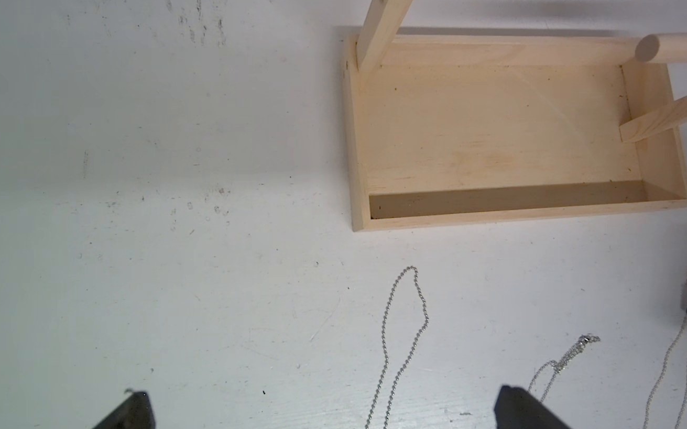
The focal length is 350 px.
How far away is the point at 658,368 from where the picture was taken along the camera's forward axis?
0.339m

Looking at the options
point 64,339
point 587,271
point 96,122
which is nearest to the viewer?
point 64,339

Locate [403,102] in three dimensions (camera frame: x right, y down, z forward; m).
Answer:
(0.054, -0.096, 0.323)

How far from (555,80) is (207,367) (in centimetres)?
40.0

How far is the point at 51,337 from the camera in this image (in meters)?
0.255

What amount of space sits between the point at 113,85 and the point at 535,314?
16.04 inches

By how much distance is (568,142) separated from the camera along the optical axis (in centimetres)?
34.9

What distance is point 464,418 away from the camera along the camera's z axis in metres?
0.302

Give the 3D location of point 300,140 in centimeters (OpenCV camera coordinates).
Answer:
(-3.8, -6.0, 30.5)

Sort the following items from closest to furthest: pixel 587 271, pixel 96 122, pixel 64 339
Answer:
pixel 64 339, pixel 96 122, pixel 587 271

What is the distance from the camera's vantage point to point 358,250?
30.3cm

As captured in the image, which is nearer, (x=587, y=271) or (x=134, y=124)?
(x=134, y=124)

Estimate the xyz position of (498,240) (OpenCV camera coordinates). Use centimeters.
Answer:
(13.9, 2.2, 32.7)

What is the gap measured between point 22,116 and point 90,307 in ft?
0.501

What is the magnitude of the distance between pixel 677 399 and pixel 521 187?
22.9 centimetres

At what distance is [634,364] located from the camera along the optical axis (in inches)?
13.18

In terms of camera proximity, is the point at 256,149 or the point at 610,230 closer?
the point at 256,149

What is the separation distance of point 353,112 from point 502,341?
0.225 metres

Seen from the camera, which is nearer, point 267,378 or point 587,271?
point 267,378

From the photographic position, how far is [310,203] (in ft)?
0.985

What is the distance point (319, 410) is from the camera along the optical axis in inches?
11.11

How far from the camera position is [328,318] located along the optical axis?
0.292 meters

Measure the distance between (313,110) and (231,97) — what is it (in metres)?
0.072
